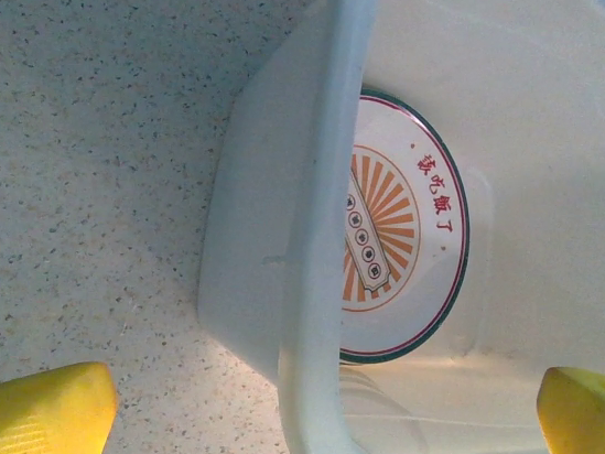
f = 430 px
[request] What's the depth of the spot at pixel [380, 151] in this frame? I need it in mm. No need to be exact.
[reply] 309
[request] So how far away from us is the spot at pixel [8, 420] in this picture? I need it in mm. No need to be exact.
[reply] 68
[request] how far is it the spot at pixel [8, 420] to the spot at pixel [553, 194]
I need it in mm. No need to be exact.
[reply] 411
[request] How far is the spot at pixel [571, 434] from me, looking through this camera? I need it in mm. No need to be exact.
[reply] 79
